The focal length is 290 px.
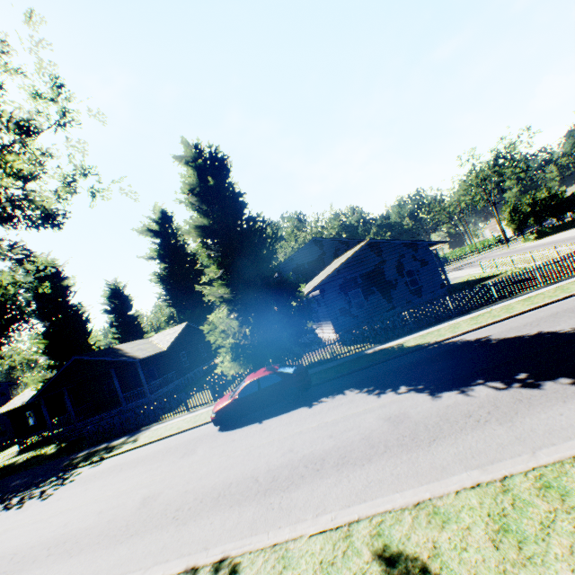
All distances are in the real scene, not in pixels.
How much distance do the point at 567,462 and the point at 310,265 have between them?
27.5 metres

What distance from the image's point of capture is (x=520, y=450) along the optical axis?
5.42m

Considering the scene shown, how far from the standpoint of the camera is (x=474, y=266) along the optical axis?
40.6 meters

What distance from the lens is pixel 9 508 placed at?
13.1 m

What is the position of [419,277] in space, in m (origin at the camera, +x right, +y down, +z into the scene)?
(10.40, -0.82, 22.72)

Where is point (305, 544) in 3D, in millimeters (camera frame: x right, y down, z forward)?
(322, 4478, 5020)

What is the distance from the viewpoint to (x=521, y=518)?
13.3 ft

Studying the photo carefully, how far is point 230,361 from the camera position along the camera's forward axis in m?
17.3

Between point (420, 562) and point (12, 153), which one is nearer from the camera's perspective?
point (420, 562)

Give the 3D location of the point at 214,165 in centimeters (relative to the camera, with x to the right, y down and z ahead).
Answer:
(-449, -747, 1764)

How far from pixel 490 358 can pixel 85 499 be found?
15549mm

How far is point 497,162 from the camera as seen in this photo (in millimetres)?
56562

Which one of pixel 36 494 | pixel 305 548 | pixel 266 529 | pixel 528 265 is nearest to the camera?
pixel 305 548

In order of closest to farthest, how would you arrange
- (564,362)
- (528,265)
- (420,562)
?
(420,562), (564,362), (528,265)

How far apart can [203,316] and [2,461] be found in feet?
78.2

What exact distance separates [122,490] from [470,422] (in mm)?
11720

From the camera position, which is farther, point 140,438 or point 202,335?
point 202,335

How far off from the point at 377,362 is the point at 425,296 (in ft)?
36.7

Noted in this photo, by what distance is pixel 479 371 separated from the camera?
9117 mm

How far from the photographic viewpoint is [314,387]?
13859 millimetres

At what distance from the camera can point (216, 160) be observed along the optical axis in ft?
57.2

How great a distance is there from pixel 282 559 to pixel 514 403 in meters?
6.12

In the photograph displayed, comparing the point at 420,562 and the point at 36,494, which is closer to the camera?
the point at 420,562
